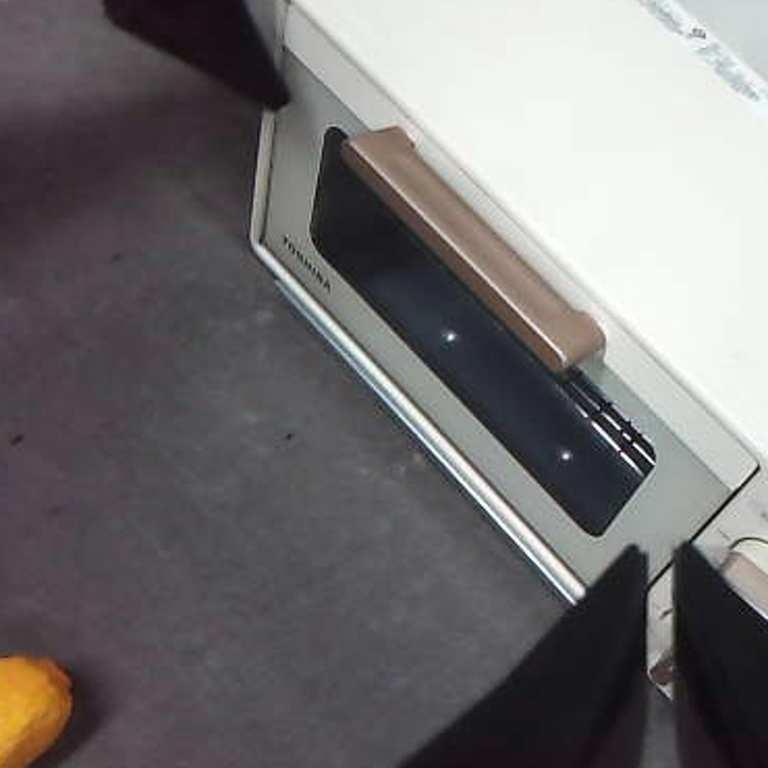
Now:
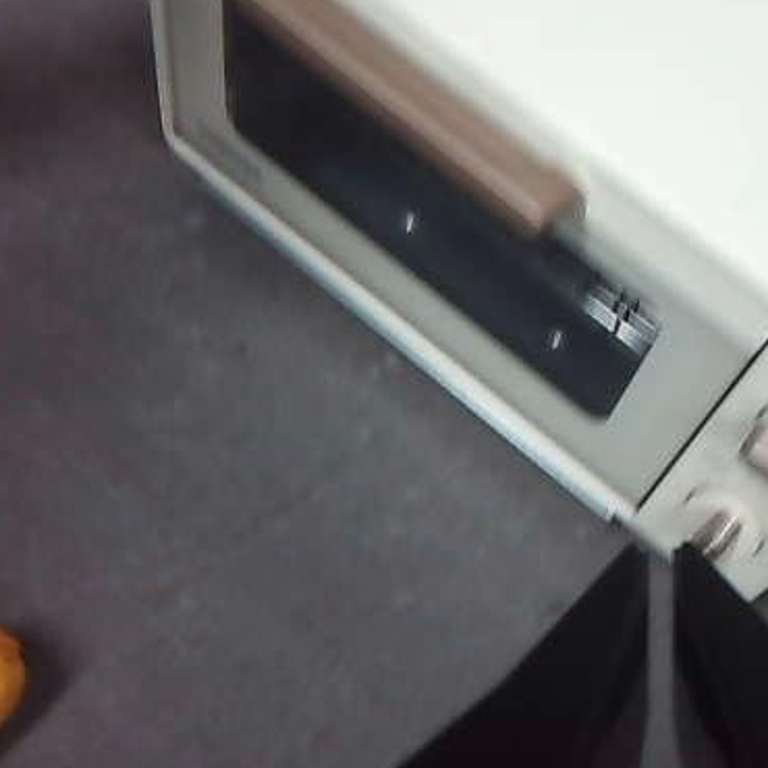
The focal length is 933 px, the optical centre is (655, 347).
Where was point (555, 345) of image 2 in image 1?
[563, 463]
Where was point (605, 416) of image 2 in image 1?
[599, 532]
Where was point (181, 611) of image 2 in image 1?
[206, 668]
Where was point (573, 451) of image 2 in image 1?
[569, 560]
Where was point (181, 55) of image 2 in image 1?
[278, 183]
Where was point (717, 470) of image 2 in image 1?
hidden
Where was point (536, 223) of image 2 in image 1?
[563, 359]
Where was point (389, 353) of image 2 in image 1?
[416, 452]
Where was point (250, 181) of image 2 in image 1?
[318, 292]
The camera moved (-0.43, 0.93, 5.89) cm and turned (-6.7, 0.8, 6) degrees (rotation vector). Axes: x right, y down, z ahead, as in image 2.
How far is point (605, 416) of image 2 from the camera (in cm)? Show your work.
In image 1: (599, 532)
Lens distortion: small
With the camera's turn undone = (599, 532) rotated by (6.7, -0.8, -6) degrees = (601, 426)
Parallax in y = 426 - 416 = 10 px
Pixels from centre = 426 - 347 = 79 px
Depth = (focal length · move down - pixels from centre · move ahead) / parallax = (933 · 0.93 - 79 · 5.89) / 10 = (867.69 - 465.31) / 10 = 402.38 / 10 = 40.2 cm
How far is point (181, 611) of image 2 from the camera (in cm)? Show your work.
In image 1: (206, 668)
Lens distortion: small
With the camera's turn undone = (206, 668) rotated by (6.7, -0.8, -6) degrees = (235, 596)
Parallax in x = 235 - 181 = 54 px
Pixels from centre = 235 - 655 = -420 px
Depth = (focal length · move right - pixels from centre · move ahead) / parallax = (933 · (-0.43) - (-420) · 5.89) / 54 = (-401.19 - (-2473.8)) / 54 = 2072.61 / 54 = 38.4 cm
